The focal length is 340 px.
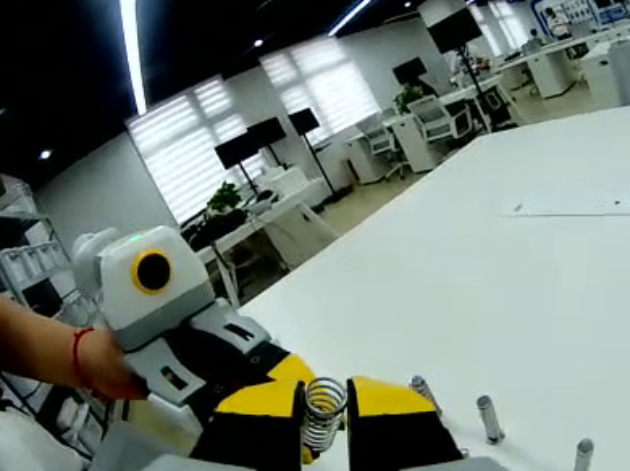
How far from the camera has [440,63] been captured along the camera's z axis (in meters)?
5.941

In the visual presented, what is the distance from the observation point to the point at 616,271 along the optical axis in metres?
0.278

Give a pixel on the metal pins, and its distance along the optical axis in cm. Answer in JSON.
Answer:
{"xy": [490, 420], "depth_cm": 20.9}

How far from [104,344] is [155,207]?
4628 millimetres

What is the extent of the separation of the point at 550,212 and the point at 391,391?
0.538m

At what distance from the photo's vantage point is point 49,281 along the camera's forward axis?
2.390 meters

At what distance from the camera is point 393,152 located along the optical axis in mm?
4584

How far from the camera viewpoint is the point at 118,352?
0.671 feet

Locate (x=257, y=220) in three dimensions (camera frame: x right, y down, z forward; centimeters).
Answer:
(-39.6, -10.4, 232.1)

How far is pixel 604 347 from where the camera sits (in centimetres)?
21.9

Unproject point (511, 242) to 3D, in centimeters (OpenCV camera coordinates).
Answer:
(30.8, 1.4, 47.2)

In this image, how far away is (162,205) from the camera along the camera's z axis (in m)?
4.376

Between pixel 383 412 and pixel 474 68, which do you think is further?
pixel 474 68

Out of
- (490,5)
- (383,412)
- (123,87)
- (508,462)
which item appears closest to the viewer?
(383,412)

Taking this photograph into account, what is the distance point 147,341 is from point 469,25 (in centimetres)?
387.8

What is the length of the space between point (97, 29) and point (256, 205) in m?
2.304

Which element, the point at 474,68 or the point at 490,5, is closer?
the point at 474,68

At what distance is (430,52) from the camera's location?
19.672 feet
